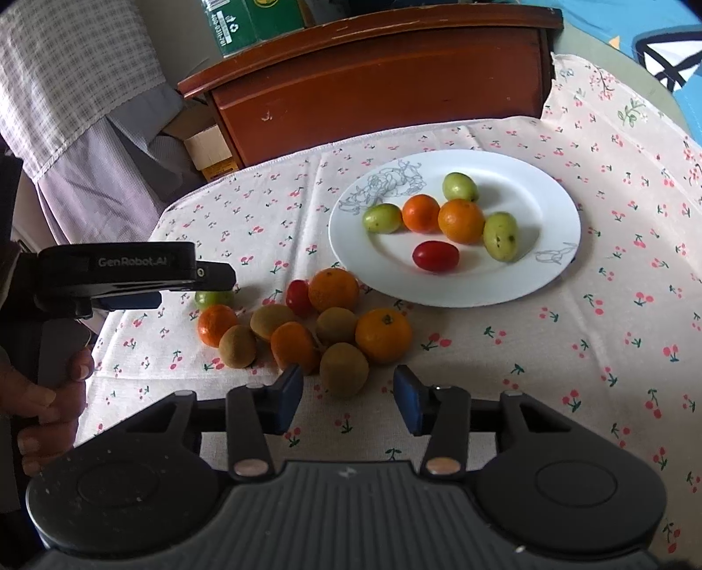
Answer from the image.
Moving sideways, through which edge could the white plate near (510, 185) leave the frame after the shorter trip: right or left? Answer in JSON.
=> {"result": "right"}
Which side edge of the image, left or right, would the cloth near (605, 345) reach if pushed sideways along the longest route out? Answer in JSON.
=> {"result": "left"}
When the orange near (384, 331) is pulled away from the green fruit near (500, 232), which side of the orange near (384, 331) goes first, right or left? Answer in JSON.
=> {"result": "left"}
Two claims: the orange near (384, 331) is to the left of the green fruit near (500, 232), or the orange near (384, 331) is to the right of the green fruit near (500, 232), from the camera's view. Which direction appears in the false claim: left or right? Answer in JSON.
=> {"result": "right"}
